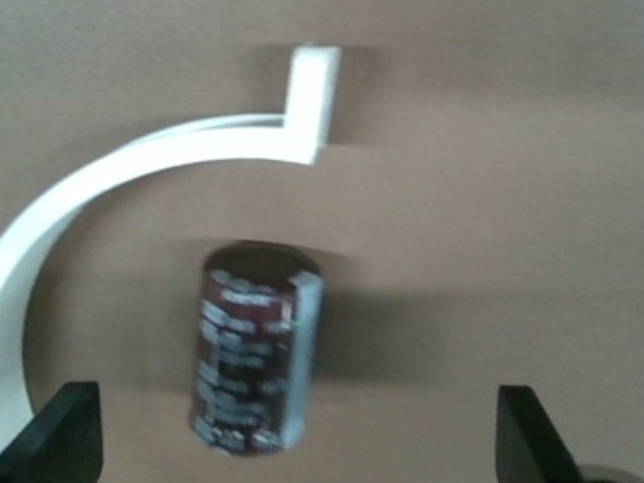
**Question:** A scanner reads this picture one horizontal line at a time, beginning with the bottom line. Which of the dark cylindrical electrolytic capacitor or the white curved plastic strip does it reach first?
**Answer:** The dark cylindrical electrolytic capacitor.

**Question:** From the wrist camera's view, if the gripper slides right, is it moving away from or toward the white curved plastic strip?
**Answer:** Away from.

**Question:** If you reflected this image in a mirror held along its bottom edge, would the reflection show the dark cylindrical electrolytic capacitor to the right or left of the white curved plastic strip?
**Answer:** Right.

